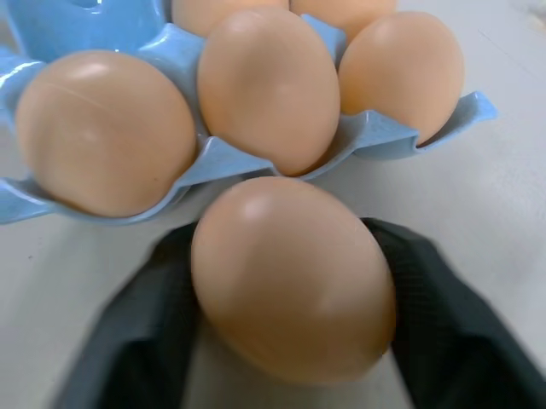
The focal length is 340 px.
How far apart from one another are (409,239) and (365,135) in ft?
0.104

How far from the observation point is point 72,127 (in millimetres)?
69

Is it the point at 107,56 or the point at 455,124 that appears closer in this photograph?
the point at 107,56

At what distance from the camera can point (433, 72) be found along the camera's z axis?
0.088 meters

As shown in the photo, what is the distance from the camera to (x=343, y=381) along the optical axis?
68 mm

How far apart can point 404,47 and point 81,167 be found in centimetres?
8.4

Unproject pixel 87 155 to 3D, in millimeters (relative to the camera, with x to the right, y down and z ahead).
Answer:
(-38, -10, 70)

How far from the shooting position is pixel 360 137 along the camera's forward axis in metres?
0.091

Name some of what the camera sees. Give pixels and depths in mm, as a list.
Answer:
- loose egg (290,272): 64 mm

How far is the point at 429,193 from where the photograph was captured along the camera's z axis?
119mm

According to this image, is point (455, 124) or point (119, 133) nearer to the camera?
point (119, 133)

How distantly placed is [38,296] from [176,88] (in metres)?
0.064

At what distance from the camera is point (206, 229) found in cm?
7.3

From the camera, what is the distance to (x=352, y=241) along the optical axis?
0.229 ft

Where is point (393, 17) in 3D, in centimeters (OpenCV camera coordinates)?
(3.5, -5.1, 9.2)

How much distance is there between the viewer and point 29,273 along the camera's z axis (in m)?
0.089
